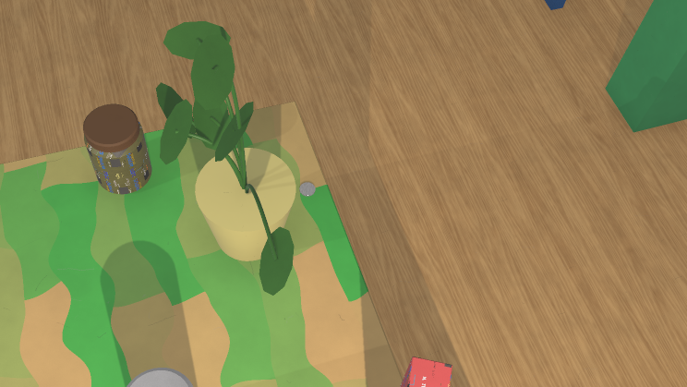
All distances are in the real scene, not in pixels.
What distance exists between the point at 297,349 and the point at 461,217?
947 mm

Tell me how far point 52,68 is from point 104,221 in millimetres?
1098

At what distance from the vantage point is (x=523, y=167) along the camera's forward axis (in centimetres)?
181.6

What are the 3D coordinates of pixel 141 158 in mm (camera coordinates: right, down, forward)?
(-232, -40, 896)

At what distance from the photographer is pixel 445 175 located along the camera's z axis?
5.867 ft

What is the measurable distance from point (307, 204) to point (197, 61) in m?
0.363

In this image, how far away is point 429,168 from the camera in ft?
5.889

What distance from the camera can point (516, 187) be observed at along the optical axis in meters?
1.785

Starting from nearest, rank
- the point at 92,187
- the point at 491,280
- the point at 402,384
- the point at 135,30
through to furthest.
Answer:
the point at 402,384, the point at 92,187, the point at 491,280, the point at 135,30

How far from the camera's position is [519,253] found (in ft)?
5.546

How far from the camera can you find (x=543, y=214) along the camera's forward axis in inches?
68.88

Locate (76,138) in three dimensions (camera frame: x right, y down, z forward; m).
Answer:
(-0.606, -0.125, 1.768)

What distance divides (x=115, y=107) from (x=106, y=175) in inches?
3.16

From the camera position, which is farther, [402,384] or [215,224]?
[215,224]

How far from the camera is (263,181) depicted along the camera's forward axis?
0.842 metres

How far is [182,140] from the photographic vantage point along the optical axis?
75.4 cm

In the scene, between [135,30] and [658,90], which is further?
[135,30]
